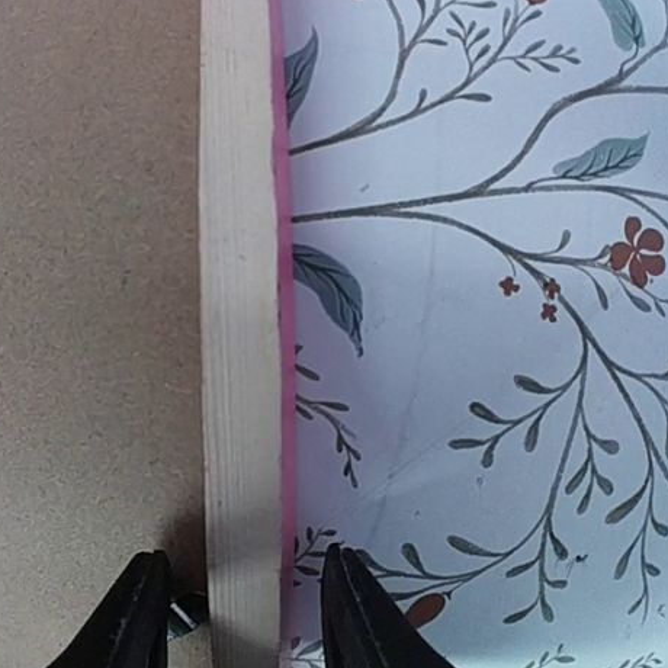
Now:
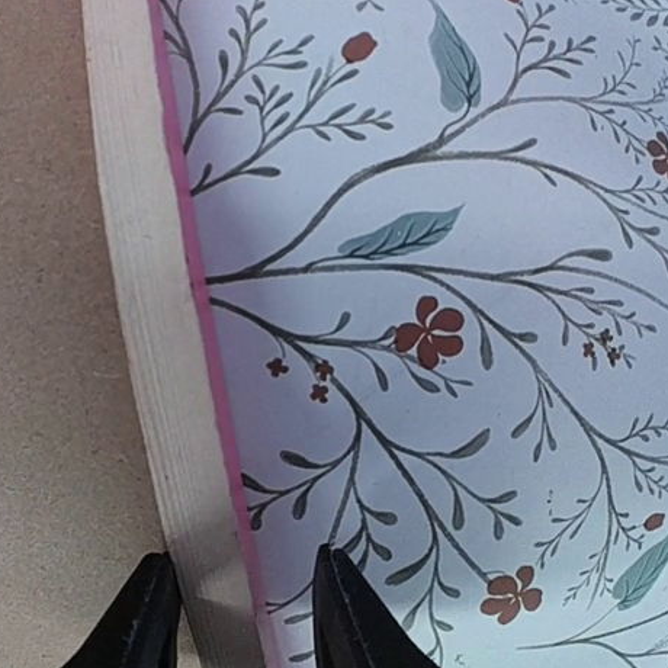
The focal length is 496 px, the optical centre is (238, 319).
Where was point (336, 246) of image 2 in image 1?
[550, 167]
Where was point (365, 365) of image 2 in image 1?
[587, 283]
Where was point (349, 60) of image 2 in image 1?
[531, 2]
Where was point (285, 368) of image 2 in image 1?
[516, 286]
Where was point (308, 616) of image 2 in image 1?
[530, 565]
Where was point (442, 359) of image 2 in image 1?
[650, 278]
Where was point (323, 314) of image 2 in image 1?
[546, 232]
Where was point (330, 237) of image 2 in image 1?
[544, 159]
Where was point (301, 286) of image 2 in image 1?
[524, 205]
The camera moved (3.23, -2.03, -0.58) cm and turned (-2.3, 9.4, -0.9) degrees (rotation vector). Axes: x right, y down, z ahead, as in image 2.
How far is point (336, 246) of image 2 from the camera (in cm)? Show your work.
Same point in image 1: (550, 167)
Lens distortion: too large to triangulate
Depth ≈ 10.4 cm
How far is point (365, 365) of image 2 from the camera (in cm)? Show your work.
Same point in image 1: (587, 283)
Lens distortion: too large to triangulate
Depth ≈ 10.4 cm
